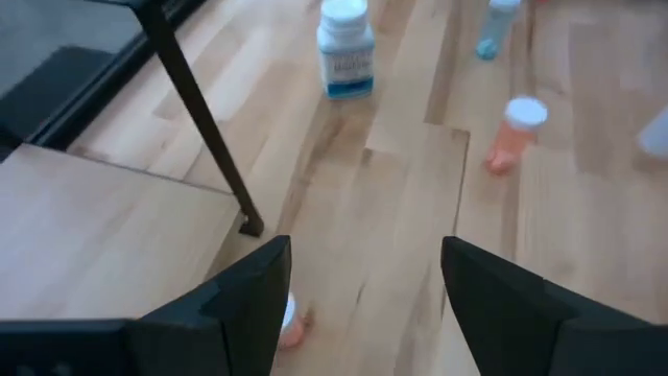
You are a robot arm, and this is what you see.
measured depth of the wooden board at (94, 226) - 8 inches
measured depth of the white bottle at (344, 47) - 11 inches
point (609, 29) z distance from camera - 14 inches
point (300, 275) distance from lens - 9 inches
excess range of point (573, 153) relative to point (211, 231) - 3 inches
